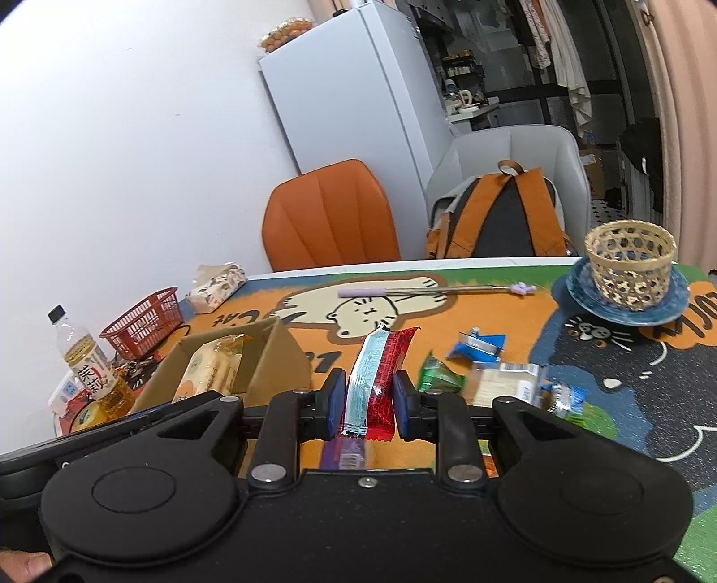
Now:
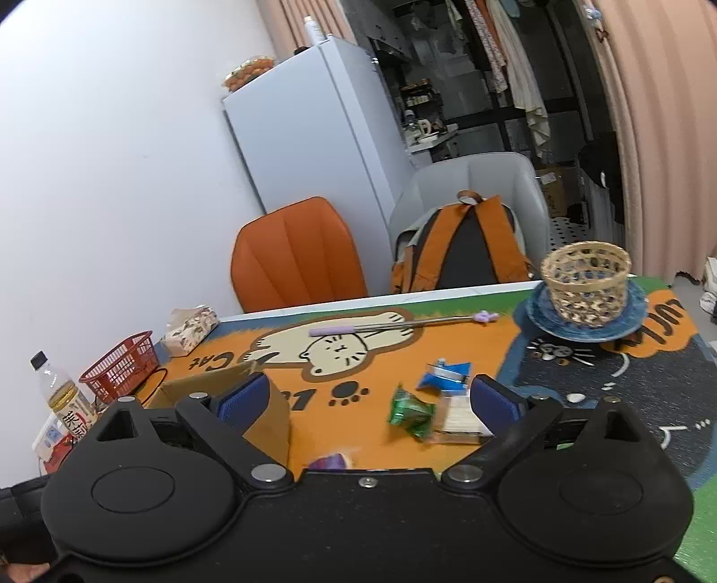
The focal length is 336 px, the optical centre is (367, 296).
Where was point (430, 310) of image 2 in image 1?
[465, 277]
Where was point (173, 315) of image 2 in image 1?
[200, 272]
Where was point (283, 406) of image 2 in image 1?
[306, 367]
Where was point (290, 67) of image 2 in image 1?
[328, 29]
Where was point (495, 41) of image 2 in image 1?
[539, 17]
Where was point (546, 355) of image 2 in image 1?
[583, 335]
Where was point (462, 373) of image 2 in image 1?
[496, 345]
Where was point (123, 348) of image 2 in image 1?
[147, 303]
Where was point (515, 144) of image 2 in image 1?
[556, 122]
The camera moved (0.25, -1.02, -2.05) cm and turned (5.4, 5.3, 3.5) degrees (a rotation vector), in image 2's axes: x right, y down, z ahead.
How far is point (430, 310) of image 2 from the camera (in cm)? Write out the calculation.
Same point in image 1: (465, 277)
Lens distortion: small
With the camera's turn undone = (465, 277) rotated by (-5.4, -5.3, -3.5) degrees = (432, 304)
Shift in y = 304 - 310 = -6 px, too small to triangulate
Estimated depth ≈ 52.7 cm
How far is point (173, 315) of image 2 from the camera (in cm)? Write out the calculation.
Same point in image 1: (200, 272)
Lens distortion: too large to triangulate
Estimated depth ≈ 67.5 cm
